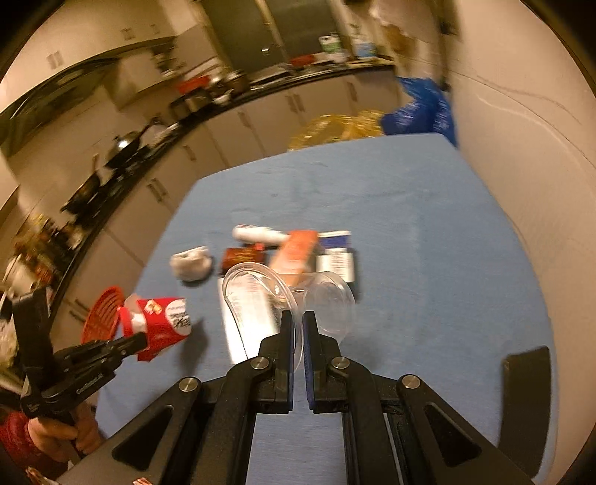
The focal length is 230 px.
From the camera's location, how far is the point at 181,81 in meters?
1.555

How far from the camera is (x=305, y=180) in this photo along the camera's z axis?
44.5cm

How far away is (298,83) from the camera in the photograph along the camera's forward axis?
3.871ft

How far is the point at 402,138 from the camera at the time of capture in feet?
1.479

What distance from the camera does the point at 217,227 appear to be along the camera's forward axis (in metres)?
0.440

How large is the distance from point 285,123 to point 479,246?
155.7 centimetres

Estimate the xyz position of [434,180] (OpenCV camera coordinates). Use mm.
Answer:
(251, -137, 336)

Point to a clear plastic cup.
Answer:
(294, 294)

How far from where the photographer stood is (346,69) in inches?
41.43

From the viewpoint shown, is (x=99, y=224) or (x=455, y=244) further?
(x=99, y=224)

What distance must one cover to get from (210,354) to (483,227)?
42.5cm

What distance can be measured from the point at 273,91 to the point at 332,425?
1.678 metres

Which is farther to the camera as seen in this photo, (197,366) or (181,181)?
(181,181)

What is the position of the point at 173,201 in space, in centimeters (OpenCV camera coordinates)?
(-73.5, -34.0, 123.1)

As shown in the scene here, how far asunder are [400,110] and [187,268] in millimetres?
789

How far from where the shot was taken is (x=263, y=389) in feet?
0.232

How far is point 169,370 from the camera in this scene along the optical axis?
0.267 meters

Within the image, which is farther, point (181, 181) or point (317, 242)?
point (181, 181)
